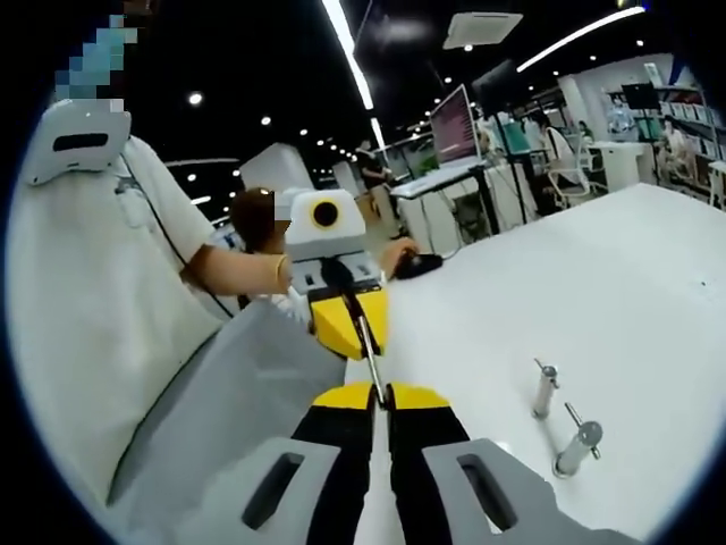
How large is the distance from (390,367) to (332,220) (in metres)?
0.20

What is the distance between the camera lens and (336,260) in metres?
0.22

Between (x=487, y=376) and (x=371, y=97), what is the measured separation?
14.498 ft

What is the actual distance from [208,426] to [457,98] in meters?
0.90

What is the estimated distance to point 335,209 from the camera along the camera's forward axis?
0.20m

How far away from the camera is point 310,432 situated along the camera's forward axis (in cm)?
6.3

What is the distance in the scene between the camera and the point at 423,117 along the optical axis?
4.35 m

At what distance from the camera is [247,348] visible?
0.25 metres

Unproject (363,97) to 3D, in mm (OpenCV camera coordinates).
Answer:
(-190, -3043, 3221)

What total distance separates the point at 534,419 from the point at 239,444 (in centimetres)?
28.9

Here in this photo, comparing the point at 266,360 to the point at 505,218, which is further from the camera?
the point at 505,218

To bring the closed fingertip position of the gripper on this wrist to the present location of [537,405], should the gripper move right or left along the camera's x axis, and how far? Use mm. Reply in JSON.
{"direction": "right", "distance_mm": 137}

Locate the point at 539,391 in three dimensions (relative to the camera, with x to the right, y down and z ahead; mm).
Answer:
(133, 92, 145)

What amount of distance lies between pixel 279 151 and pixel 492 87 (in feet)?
10.98

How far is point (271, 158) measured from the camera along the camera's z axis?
11.239 ft

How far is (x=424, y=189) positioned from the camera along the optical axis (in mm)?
594

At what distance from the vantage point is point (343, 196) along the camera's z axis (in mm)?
205

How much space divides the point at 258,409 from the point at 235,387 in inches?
1.41

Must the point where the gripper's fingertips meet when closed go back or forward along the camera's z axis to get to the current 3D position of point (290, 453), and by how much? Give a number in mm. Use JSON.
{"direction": "back", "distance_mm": 76}

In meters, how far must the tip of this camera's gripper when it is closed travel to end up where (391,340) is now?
0.23

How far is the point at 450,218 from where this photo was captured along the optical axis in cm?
193.4

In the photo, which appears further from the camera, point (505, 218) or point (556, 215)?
point (505, 218)

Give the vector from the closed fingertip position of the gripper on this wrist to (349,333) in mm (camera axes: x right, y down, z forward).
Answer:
(-17, -32, 2)

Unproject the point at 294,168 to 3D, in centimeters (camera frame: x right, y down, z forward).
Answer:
(-137.8, -186.8, 366.1)

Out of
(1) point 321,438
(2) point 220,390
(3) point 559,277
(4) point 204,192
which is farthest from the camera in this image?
(4) point 204,192

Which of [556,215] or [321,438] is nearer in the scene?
[321,438]

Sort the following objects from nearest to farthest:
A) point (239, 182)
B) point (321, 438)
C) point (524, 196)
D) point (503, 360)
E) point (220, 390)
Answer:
1. point (321, 438)
2. point (220, 390)
3. point (503, 360)
4. point (524, 196)
5. point (239, 182)
